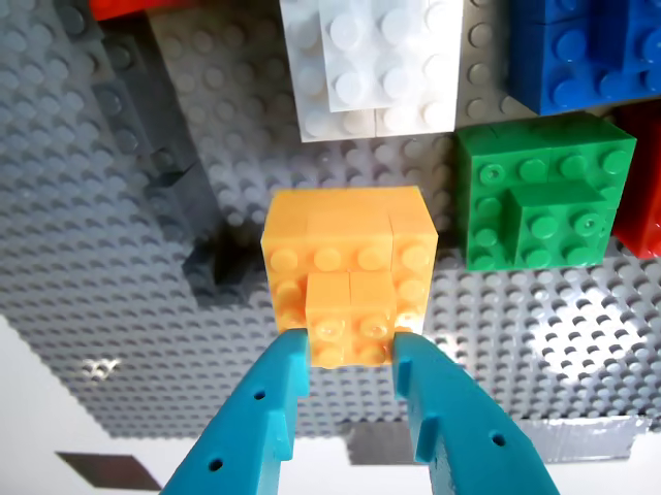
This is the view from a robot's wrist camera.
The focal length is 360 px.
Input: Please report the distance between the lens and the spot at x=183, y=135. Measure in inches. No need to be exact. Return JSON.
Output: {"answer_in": 4}
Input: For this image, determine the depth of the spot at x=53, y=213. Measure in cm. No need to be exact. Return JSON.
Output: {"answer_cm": 11}
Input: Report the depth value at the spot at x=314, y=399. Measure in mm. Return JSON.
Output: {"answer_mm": 158}
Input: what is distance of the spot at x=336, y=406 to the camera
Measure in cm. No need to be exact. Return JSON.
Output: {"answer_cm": 16}
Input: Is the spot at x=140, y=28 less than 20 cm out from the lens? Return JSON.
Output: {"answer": true}
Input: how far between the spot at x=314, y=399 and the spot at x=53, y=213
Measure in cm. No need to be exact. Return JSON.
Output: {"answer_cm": 12}
